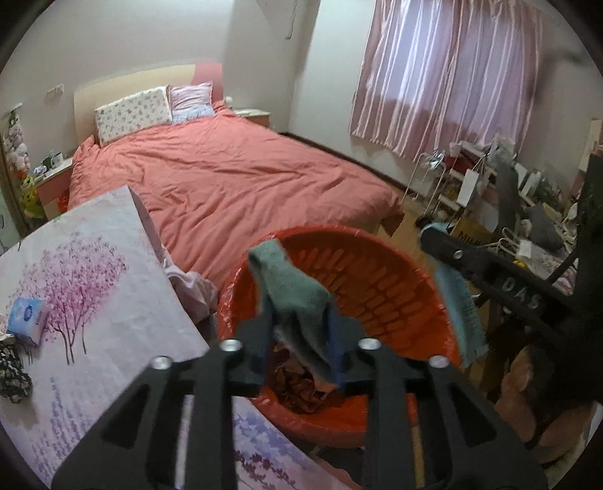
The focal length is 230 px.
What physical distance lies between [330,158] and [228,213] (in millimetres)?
757

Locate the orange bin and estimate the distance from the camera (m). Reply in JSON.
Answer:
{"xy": [377, 264], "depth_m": 0.329}

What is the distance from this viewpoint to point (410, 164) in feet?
6.739

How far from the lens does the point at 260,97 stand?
2.321m

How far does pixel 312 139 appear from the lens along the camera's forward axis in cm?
278.6

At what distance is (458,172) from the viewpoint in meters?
1.405

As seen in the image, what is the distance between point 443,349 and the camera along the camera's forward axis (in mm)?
213

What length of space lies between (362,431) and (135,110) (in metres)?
2.168

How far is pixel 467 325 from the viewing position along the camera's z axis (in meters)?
0.107

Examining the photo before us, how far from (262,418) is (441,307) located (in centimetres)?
23.7

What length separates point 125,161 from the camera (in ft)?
3.203

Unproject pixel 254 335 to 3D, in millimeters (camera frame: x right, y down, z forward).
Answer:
(-18, 35, 85)

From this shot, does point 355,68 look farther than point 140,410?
Yes

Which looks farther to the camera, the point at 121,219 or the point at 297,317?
the point at 121,219

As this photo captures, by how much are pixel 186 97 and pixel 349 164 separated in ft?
5.284

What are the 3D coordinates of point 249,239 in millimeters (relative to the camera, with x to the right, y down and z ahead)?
(-143, -20, 646)

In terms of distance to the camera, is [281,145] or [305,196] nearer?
[305,196]

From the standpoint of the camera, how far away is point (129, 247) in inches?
8.98
